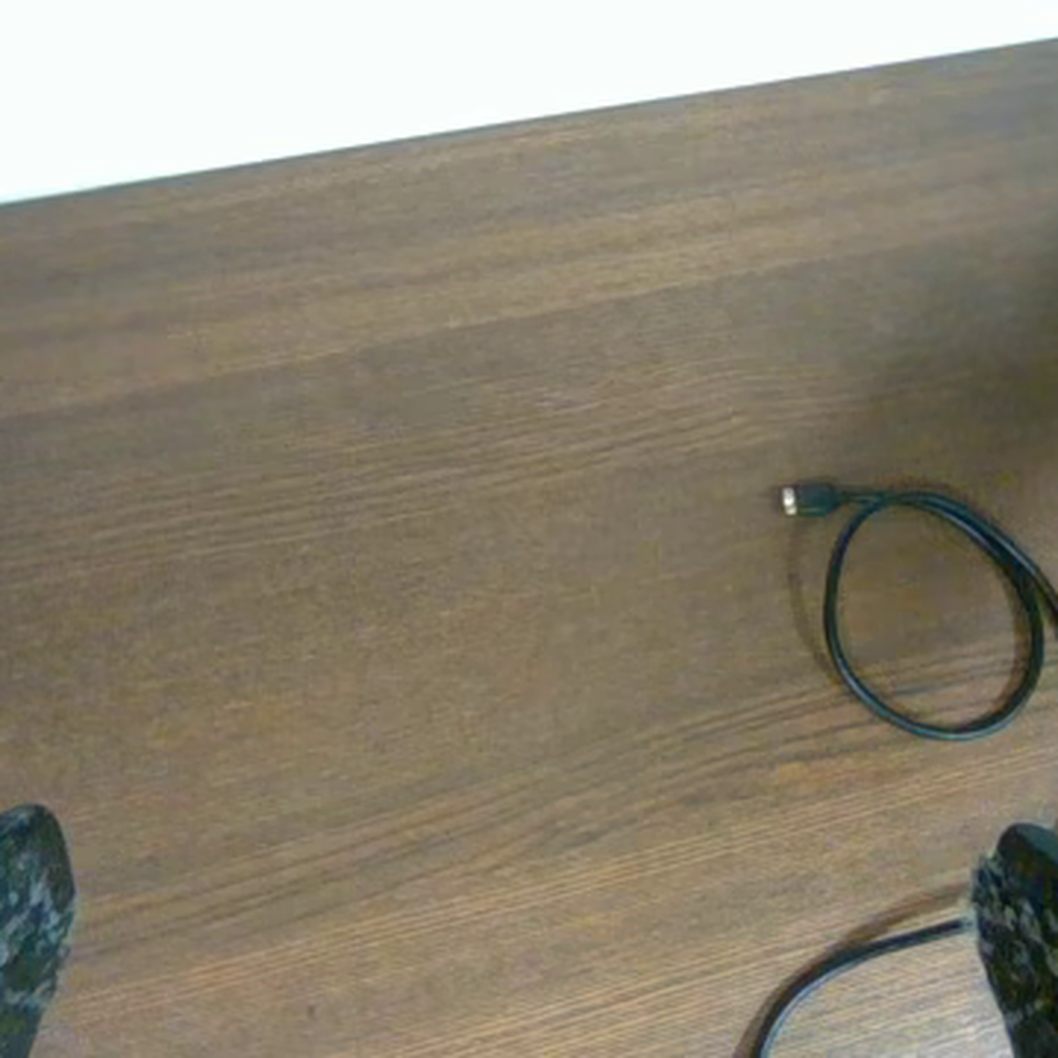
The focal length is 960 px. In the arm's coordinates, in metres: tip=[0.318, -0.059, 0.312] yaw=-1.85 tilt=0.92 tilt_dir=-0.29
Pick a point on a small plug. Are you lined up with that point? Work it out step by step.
Small plug: pixel (809, 501)
Going straight down, the gripper lands at: (521, 976)
Error right in the picture ≈ 0.140 m
Error up in the picture ≈ 0.221 m
Picture right, in the arm's axes = (cos(yaw), sin(yaw)) = (cos(-1.85), sin(-1.85)) = (-0.276, -0.961)
Picture up, in the arm's axes = (-sin(yaw), cos(yaw)) = (0.961, -0.276)
Move = error right × picture right + error up × picture up = 0.140 × (-0.276, -0.961) + 0.221 × (0.961, -0.276) = (0.174, -0.196) m
Target = tip + move = (0.318, -0.059) + (0.174, -0.196) = (0.492, -0.255) m
Distance to move = √(0.174² + (-0.196)²) = 0.262 m
Lined up (within 0.02 m)? 0.262 ≥ 0.02, so no
